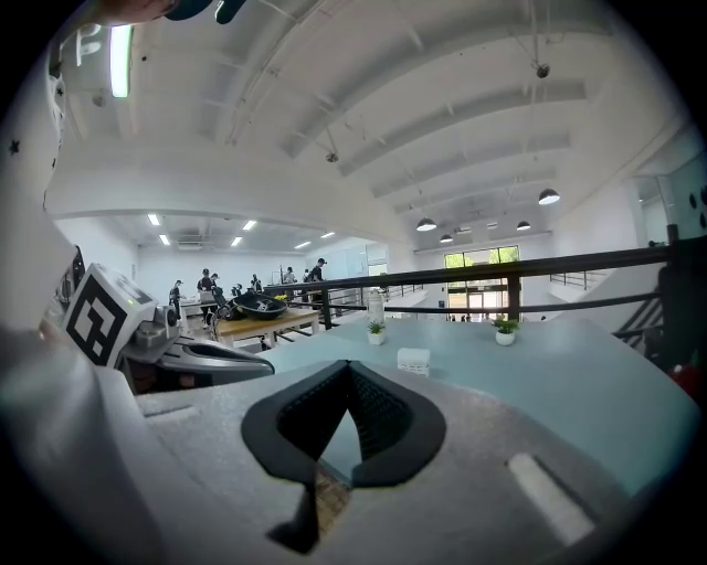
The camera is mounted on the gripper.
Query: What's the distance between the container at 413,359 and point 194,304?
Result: 17.5 feet
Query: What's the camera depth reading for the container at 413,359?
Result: 1.1 feet
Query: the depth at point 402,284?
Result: 3.4 feet
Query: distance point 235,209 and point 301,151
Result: 5.5 feet
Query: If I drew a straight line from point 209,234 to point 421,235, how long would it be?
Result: 25.4 feet
